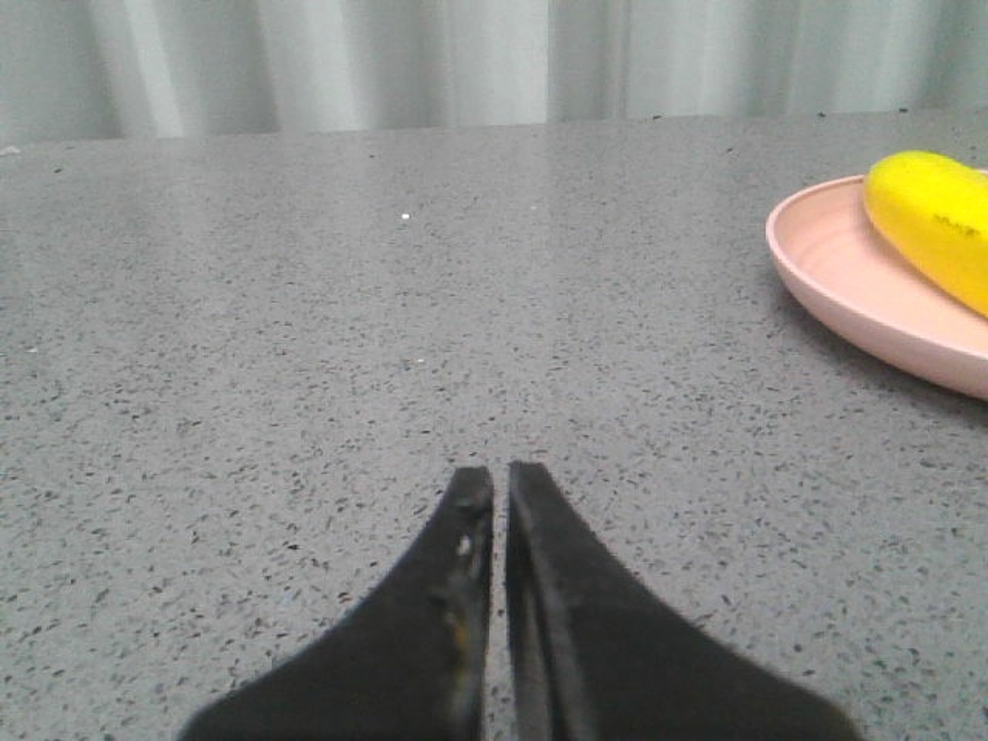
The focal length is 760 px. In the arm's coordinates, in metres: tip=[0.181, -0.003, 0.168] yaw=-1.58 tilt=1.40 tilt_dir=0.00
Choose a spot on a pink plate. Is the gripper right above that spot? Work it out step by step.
Pink plate: at (842, 278)
Spot straight below the gripper: below the image
Error right in the image ~ 0.146 m
Error up in the image ~ 0.202 m
Image right, in the arm's axes = (cos(yaw), sin(yaw)) = (cos(-1.58), sin(-1.58)) = (-0.009, -1.000)
Image up, in the arm's axes = (-sin(yaw), cos(yaw)) = (1.000, -0.009)
Move = error right * image right + error up * image up = 0.146 * (-0.009, -1.000) + 0.202 * (1.000, -0.009) = (0.201, -0.148) m
Goal = tip + move = (0.181, -0.003) + (0.201, -0.148) = (0.382, -0.151) m
Length of the move = sqrt(0.201**2 + (-0.148)**2) = 0.250 m
Lined up (within 0.02 m)? 0.250 >= 0.02, so no
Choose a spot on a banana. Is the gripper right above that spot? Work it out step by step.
Banana: at (934, 224)
Spot straight below the gripper: below the image
Error right in the image ~ 0.168 m
Error up in the image ~ 0.190 m
Image right, in the arm's axes = (cos(yaw), sin(yaw)) = (cos(-1.58), sin(-1.58)) = (-0.009, -1.000)
Image up, in the arm's axes = (-sin(yaw), cos(yaw)) = (1.000, -0.009)
Move = error right * image right + error up * image up = 0.168 * (-0.009, -1.000) + 0.190 * (1.000, -0.009) = (0.188, -0.170) m
Goal = tip + move = (0.181, -0.003) + (0.188, -0.170) = (0.369, -0.173) m
Length of the move = sqrt(0.188**2 + (-0.170)**2) = 0.253 m
Lined up (within 0.02 m)? 0.253 >= 0.02, so no
